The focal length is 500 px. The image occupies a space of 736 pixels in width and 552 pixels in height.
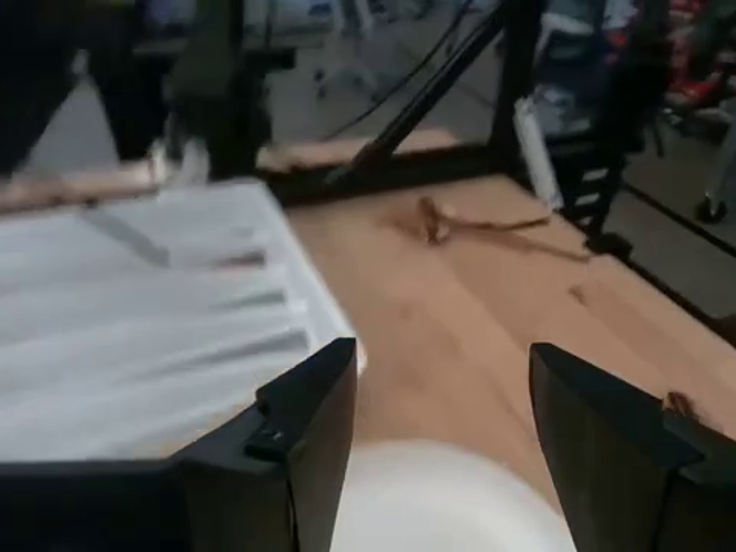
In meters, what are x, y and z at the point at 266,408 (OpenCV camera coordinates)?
(-0.014, 0.019, 0.072)

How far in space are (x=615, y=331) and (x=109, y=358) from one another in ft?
1.377

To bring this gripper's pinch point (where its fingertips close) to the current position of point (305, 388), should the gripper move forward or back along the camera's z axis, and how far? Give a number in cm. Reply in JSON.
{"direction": "back", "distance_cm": 2.9}

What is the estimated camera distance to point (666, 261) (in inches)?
76.77

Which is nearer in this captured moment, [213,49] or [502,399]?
[502,399]

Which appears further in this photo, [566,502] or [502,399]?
[502,399]

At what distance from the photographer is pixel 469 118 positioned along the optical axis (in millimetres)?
658

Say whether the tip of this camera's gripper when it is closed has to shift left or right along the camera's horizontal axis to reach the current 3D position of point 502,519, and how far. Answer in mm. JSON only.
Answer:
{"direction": "right", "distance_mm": 62}

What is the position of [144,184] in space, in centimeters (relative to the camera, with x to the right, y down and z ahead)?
(-27.3, -11.2, 63.5)

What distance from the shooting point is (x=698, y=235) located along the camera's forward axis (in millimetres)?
2109

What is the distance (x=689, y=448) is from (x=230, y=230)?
49.6cm

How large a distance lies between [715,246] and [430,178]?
1.990 meters

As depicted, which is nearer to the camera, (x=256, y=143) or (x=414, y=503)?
(x=414, y=503)

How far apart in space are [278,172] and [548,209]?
0.338 metres

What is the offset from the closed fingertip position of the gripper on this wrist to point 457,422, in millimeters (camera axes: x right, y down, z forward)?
(46, 86, 247)

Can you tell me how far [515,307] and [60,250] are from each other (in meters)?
0.415

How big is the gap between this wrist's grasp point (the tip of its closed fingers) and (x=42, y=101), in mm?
307

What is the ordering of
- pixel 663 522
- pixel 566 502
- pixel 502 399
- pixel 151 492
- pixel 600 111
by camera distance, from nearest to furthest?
pixel 151 492, pixel 663 522, pixel 566 502, pixel 502 399, pixel 600 111

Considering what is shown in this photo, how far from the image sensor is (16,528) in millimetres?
38

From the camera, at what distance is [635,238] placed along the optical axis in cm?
208.2

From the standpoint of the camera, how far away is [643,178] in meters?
2.568

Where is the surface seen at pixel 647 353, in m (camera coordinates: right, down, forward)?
(0.244, 0.067, 0.412)

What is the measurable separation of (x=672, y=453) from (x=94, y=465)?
6.2cm

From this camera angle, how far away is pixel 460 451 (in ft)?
1.098

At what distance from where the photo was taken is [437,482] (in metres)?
0.312

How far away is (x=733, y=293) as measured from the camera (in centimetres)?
177.1

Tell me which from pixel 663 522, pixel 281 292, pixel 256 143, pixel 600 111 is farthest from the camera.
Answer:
pixel 600 111
